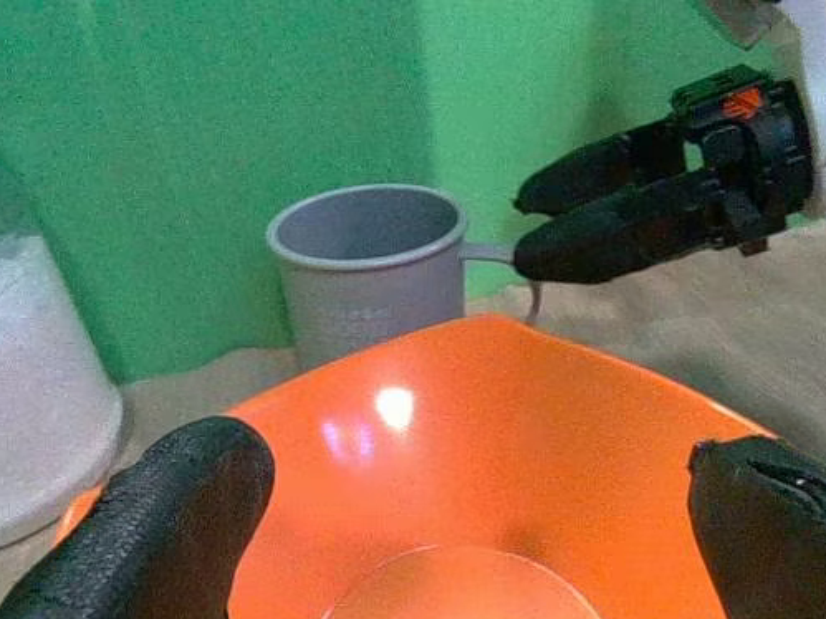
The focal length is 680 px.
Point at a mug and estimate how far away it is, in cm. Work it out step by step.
Position in the image: (378, 297)
Edge pixels: (284, 291), (466, 229)
Apparent span = sqrt((466 - 284)^2 + (291 - 229)^2) = 192 px
Physical span: about 7.6 cm
Depth = focal length * physical span / apparent span = 680 * 7.6 / 192 = 26.9 cm
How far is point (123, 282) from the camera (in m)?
0.32
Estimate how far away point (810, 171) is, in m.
0.21
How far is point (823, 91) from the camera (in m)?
0.20
